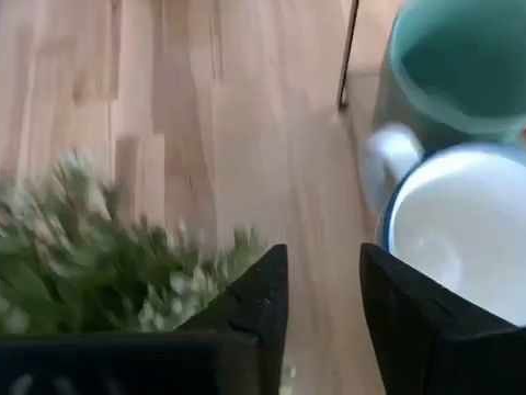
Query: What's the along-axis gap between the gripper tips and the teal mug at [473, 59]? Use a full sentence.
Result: Depth-wise, along the approach, the teal mug at [473, 59] lies in front of the fingers by 0.145 meters.
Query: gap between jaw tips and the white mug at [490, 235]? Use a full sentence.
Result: The white mug at [490, 235] lies roughly 0.076 meters from the fingertips.
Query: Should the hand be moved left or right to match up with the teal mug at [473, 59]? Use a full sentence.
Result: To center on the teal mug at [473, 59], the arm must translate right.
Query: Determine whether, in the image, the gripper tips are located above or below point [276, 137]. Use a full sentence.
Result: In the image, the gripper tips are below point [276, 137].
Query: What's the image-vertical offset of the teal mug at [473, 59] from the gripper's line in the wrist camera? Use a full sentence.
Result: The gripper-frame vertical offset from the gripper line to the teal mug at [473, 59] comes out to 0.059 meters up.
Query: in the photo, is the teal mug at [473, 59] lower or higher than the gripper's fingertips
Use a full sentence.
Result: The teal mug at [473, 59] is higher in the photo.
